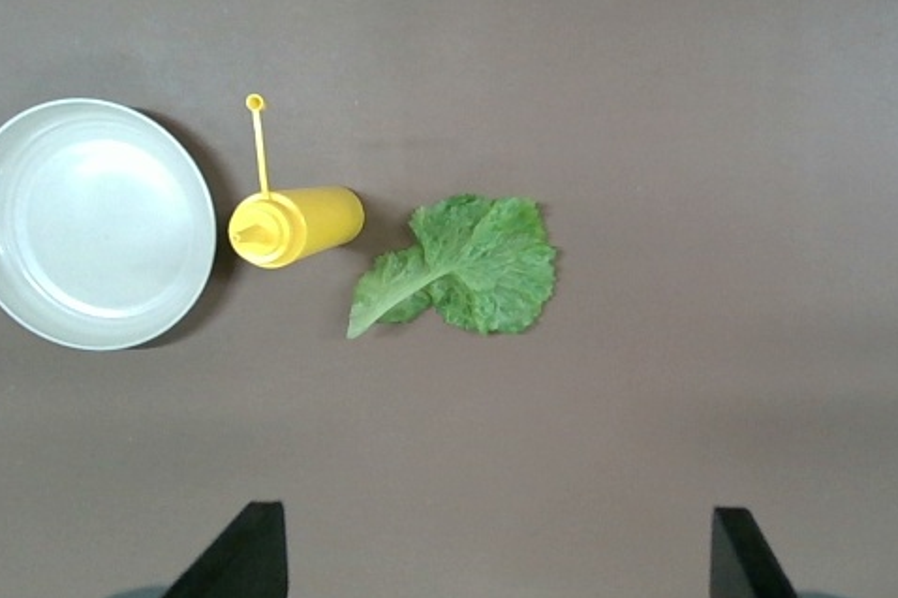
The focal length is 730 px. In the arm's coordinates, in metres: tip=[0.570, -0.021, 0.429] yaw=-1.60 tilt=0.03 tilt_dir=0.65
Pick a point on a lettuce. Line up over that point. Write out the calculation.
Lettuce: at (464, 266)
Spot straight below the gripper: (545, 285)
Error right in the picture ≈ -0.063 m
Error up in the picture ≈ 0.018 m
Picture right, in the arm's axes = (cos(yaw), sin(yaw)) = (cos(-1.60), sin(-1.60)) = (-0.029, -1.000)
Picture up, in the arm's axes = (-sin(yaw), cos(yaw)) = (1.000, -0.029)
Move = error right · picture right + error up · picture up = -0.063 · (-0.029, -1.000) + 0.018 · (1.000, -0.029) = (0.020, 0.062) m
New position = tip + move = (0.570, -0.021) + (0.020, 0.062) = (0.590, 0.041) m
Distance to move = √(0.020² + 0.062²) = 0.065 m
Lined up before moving (within 0.02 m)? 0.065 ≥ 0.02, so no
